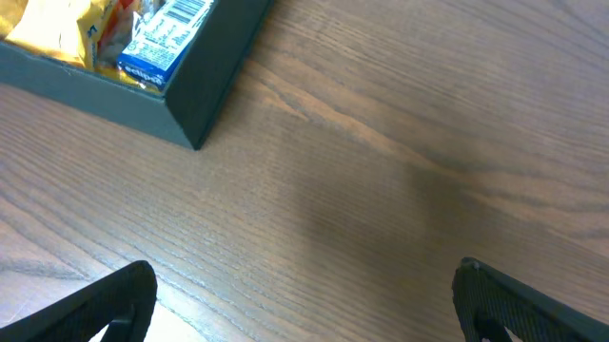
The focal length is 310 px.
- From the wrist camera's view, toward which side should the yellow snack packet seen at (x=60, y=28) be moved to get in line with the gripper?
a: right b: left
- a
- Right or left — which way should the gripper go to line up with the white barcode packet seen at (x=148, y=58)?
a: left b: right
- a
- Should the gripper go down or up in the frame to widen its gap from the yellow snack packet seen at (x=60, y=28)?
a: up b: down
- b
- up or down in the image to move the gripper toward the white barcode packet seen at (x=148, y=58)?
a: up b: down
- a
